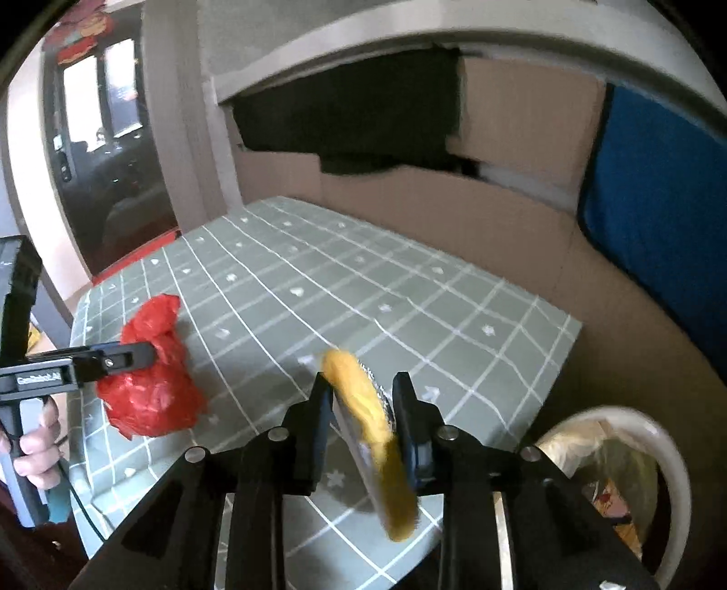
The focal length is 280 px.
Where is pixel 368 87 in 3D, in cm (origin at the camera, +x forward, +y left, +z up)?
(29.6, -0.9, 30.2)

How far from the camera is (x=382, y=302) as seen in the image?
29.7 centimetres

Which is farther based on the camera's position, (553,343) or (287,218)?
(287,218)

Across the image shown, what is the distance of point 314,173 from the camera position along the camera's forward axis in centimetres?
50.2

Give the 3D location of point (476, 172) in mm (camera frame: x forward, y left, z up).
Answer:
(296, -141, 167)

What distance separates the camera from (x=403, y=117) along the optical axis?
0.949ft

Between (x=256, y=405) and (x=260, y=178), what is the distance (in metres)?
0.675

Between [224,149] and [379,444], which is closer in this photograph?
[379,444]

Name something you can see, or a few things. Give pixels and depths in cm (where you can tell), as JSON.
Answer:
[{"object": "white-rimmed trash bin", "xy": [636, 459]}, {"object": "round yellow-rimmed lid", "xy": [368, 427], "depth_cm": 9.3}, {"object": "bag", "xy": [152, 386], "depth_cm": 14.8}]

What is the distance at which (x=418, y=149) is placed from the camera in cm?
30.3

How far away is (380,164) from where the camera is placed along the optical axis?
367mm

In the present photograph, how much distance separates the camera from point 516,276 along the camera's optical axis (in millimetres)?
307

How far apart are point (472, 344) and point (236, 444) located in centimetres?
22.1

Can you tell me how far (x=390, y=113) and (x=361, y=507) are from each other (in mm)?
411

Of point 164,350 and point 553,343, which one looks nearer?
point 164,350

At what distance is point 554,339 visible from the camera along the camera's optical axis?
24.7cm

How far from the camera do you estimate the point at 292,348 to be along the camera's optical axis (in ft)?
0.829

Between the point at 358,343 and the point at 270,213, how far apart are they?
0.388 m
